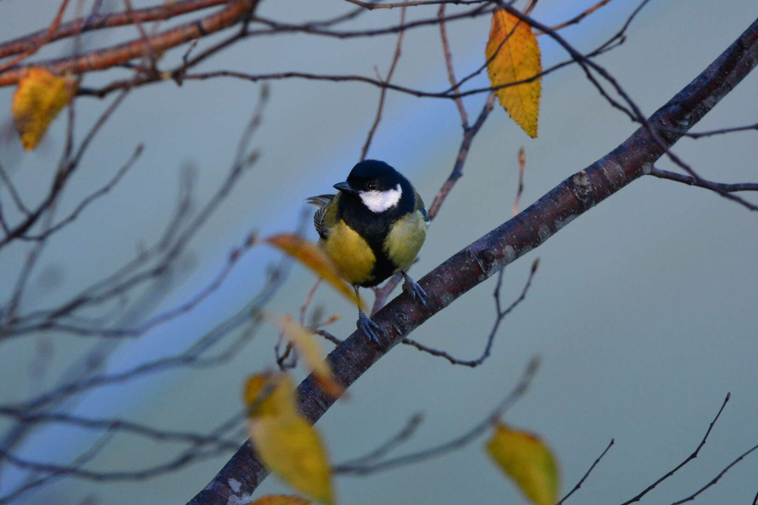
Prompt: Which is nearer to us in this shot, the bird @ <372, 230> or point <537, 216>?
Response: Point <537, 216>.

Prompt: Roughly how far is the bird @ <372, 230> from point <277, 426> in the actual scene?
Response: Approx. 0.285 meters.

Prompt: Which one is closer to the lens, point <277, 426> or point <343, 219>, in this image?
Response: Point <277, 426>.

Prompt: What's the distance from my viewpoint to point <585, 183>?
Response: Approx. 0.498 meters.

